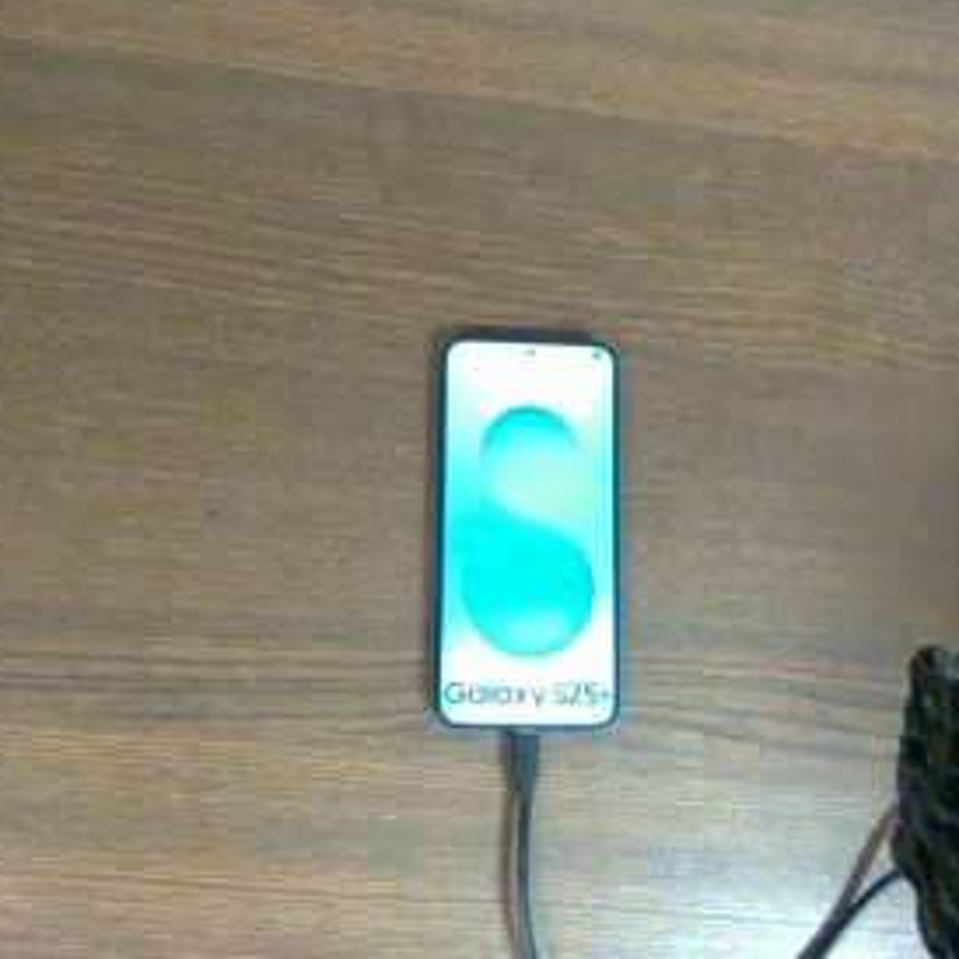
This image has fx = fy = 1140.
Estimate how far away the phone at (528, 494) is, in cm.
46.6
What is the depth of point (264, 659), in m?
0.458
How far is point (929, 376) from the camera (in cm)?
51.5
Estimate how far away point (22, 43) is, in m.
0.489
